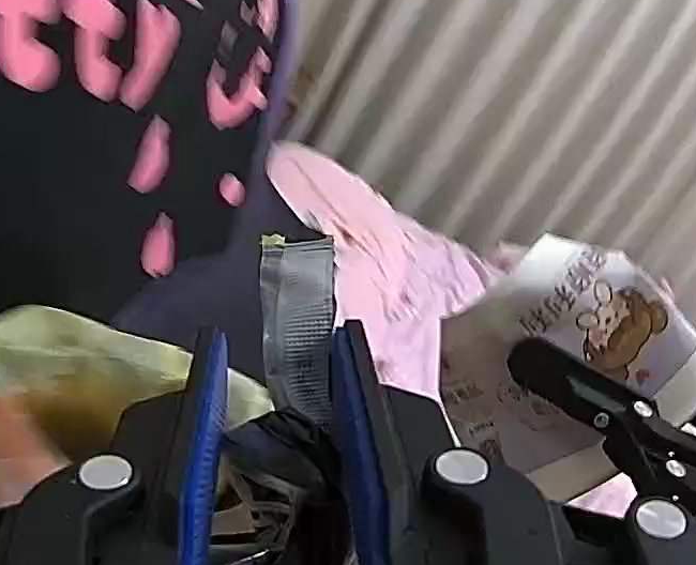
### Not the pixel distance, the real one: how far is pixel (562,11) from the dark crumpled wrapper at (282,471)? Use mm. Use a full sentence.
The vector from pixel (562,11) to the dark crumpled wrapper at (282,471) has a length of 1909 millimeters.

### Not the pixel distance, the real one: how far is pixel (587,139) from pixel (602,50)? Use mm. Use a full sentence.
The vector from pixel (587,139) to pixel (602,50) has a length of 284 millimeters.

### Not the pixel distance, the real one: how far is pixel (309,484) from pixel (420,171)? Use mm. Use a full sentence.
The vector from pixel (309,484) to pixel (420,171) has a length of 1996 millimeters.

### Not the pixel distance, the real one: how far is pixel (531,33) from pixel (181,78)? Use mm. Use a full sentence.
The vector from pixel (531,33) to pixel (181,78) has a length of 1543 millimeters.

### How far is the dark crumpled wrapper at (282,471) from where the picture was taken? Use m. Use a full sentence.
The dark crumpled wrapper at (282,471) has a depth from the camera of 0.110 meters.

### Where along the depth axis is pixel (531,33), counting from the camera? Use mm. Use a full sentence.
From the viewpoint of this photo, pixel (531,33) is 1770 millimeters away.

